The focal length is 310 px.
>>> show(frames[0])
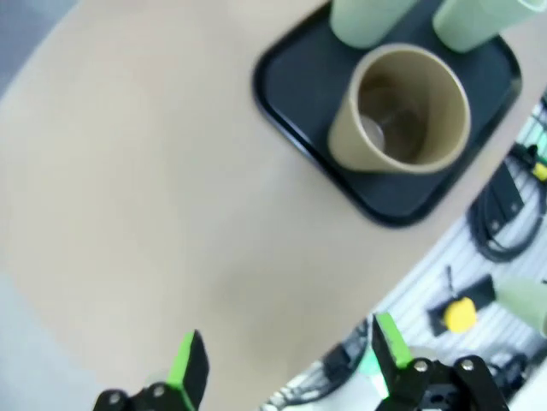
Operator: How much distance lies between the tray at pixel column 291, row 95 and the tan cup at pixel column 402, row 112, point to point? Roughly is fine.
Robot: Approximately 122 millimetres
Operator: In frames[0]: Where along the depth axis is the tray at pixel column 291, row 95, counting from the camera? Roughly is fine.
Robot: Approximately 328 millimetres
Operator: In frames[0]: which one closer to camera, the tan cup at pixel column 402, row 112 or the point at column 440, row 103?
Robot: The point at column 440, row 103
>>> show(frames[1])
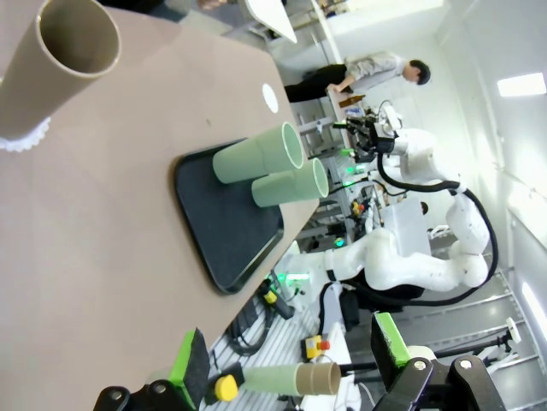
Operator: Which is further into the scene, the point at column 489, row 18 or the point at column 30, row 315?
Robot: The point at column 489, row 18
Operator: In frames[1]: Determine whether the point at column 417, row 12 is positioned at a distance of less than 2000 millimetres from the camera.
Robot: No
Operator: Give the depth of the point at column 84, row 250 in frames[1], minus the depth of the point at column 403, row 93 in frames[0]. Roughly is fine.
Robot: 72 millimetres
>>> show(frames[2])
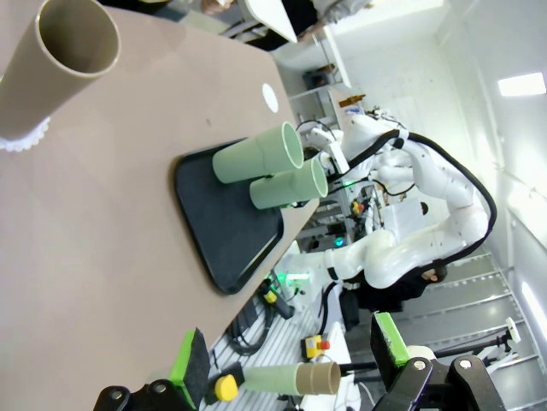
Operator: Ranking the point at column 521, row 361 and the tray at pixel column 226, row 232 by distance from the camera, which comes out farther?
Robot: The point at column 521, row 361
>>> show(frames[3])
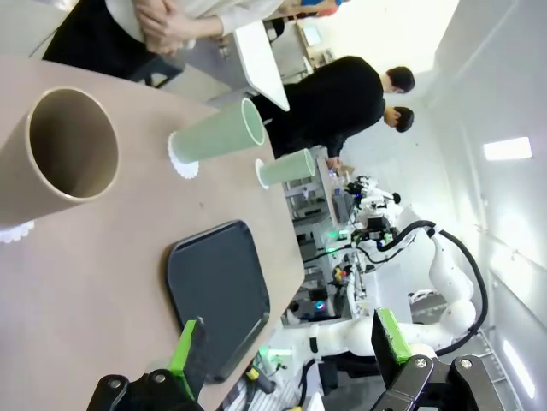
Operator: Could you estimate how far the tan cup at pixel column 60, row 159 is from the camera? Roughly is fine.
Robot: Approximately 231 millimetres
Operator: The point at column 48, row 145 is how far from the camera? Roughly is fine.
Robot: Approximately 224 millimetres
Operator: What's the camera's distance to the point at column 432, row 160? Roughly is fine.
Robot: Approximately 4347 millimetres
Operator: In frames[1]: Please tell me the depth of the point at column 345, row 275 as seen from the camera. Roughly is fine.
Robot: Approximately 1020 millimetres
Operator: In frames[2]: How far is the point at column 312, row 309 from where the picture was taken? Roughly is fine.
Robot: Approximately 1264 millimetres
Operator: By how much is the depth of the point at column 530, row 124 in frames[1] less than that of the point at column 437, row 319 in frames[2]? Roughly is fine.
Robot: 1134 millimetres
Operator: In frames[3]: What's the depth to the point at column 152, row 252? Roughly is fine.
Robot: Approximately 451 millimetres
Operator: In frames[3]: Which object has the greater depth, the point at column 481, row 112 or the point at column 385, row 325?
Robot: The point at column 481, row 112
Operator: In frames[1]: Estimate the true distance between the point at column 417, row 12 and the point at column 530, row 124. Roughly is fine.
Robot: Approximately 1885 millimetres
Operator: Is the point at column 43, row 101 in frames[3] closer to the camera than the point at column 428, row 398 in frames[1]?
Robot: No
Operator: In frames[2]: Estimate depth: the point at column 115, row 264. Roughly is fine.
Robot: Approximately 354 millimetres
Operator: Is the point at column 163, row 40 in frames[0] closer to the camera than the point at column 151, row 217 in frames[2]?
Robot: Yes
